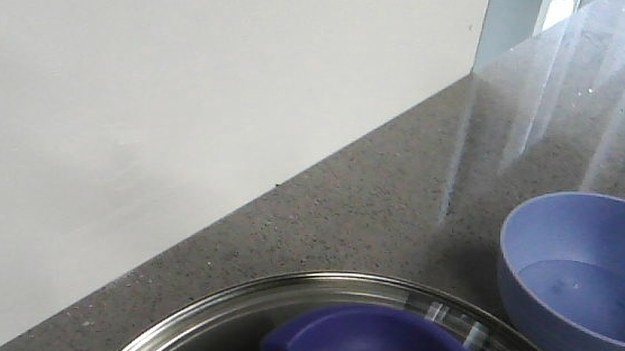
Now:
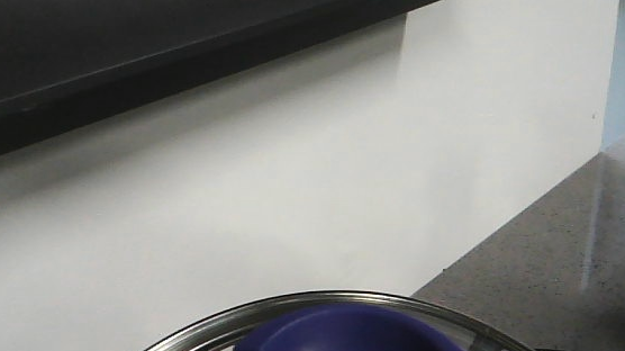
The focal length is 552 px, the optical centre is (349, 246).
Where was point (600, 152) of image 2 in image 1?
[472, 72]
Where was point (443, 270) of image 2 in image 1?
[276, 186]
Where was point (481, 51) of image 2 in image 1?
out of view
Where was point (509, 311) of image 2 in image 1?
[346, 238]
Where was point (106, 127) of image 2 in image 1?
out of view
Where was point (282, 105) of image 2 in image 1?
out of view
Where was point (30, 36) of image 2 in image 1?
out of view
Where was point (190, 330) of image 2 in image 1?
moved
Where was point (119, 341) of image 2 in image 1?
out of view
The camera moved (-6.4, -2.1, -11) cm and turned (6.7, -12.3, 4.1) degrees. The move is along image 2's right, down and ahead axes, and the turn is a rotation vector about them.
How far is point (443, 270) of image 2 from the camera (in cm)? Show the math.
In image 1: (276, 186)
Lens distortion: small
With the camera's turn undone = (276, 186) rotated by (-6.7, 12.3, -4.1) degrees = (393, 252)
Shift in x = 393 - 443 = -50 px
Pixels from centre = 393 - 349 = 44 px
Depth = (focal length × move right - pixels from centre × move ahead) / shift = (552 × (-6.4) - 44 × (-11)) / (-50) = (-3532.8 - (-484)) / (-50) = -3048.8 / (-50) = 61.0 cm
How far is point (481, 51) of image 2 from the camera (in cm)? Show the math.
In image 1: out of view, so can't triangulate
Depth ≈ 52.4 cm
